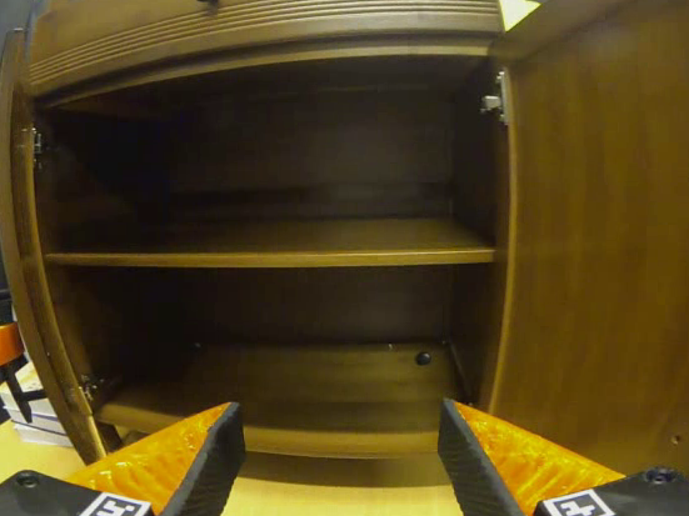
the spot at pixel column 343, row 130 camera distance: 62 centimetres
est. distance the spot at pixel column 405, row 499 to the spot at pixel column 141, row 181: 68 centimetres
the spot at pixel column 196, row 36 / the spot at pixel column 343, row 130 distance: 34 centimetres
